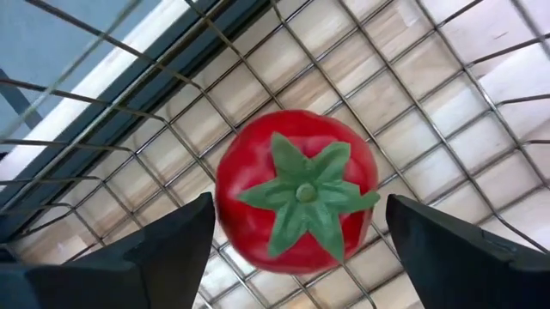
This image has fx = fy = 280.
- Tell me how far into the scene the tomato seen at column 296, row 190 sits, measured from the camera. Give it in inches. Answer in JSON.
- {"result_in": 3.8}
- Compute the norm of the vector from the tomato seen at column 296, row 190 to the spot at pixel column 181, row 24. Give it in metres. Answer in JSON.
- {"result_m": 0.098}
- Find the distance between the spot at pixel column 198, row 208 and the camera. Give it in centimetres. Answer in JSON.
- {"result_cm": 9.2}
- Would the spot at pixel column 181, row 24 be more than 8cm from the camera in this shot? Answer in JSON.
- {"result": true}
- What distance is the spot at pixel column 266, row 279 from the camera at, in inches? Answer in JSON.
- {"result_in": 6.7}
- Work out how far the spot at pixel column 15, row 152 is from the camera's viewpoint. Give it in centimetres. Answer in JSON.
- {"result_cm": 16.4}
